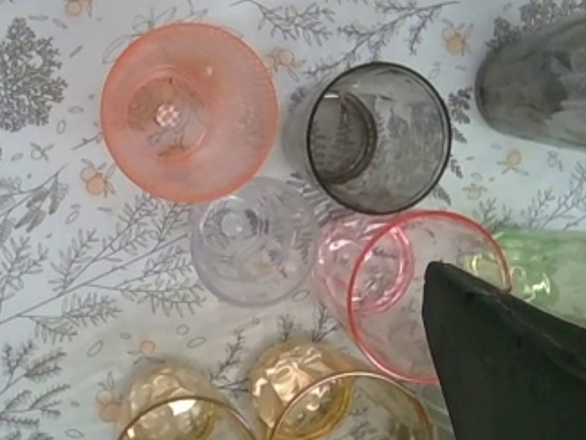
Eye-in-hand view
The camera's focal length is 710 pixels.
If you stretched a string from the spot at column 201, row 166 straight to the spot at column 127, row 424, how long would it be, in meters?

0.137 meters

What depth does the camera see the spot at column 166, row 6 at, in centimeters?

38.3 centimeters

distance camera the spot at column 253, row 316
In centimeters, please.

42.1 centimeters

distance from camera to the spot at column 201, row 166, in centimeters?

36.4 centimeters

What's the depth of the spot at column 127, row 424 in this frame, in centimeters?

35.7 centimeters

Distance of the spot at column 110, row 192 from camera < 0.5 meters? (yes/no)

yes

